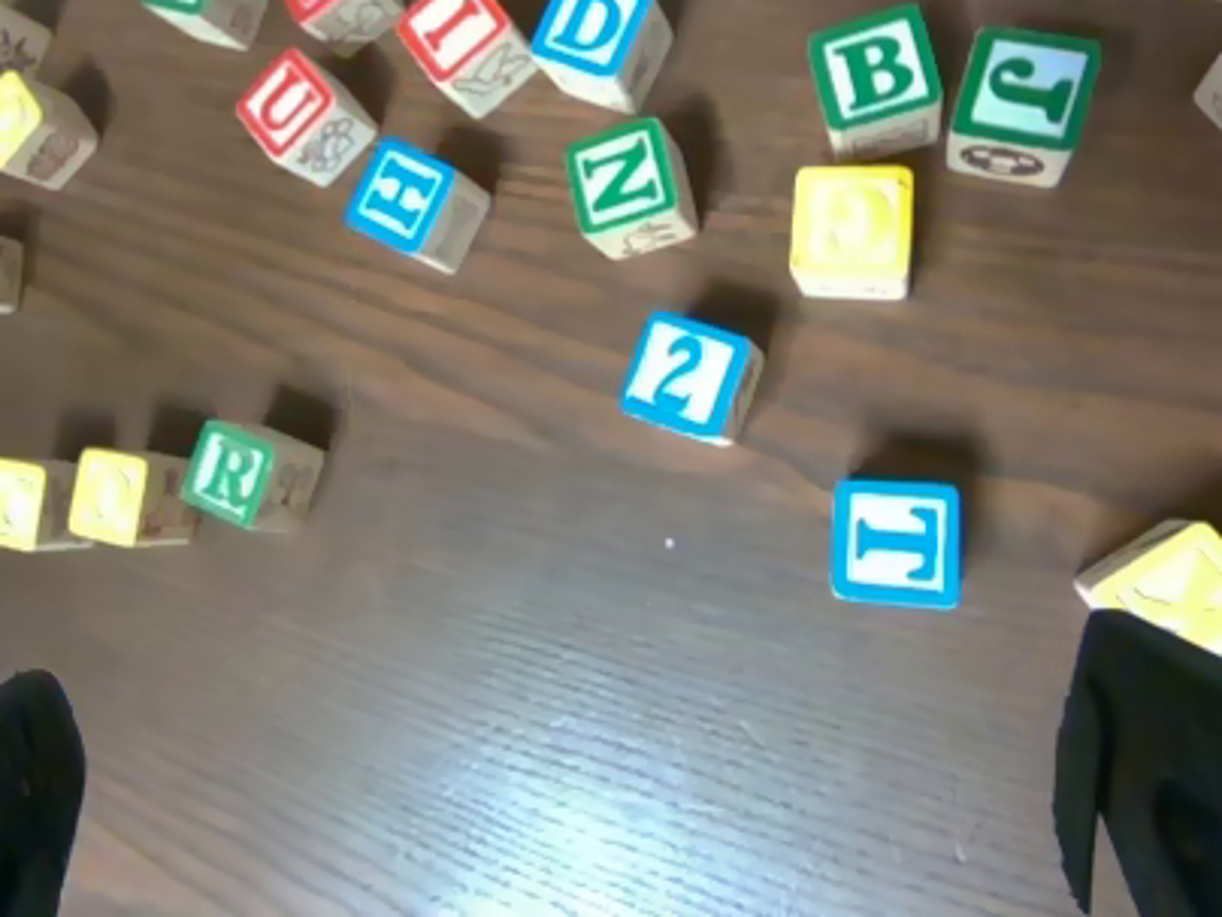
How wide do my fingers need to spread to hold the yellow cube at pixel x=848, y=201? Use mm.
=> 29 mm.
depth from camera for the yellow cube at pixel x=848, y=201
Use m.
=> 0.26 m.
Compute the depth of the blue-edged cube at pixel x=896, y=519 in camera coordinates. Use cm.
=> 25 cm.
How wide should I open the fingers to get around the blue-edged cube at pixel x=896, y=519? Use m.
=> 0.03 m.
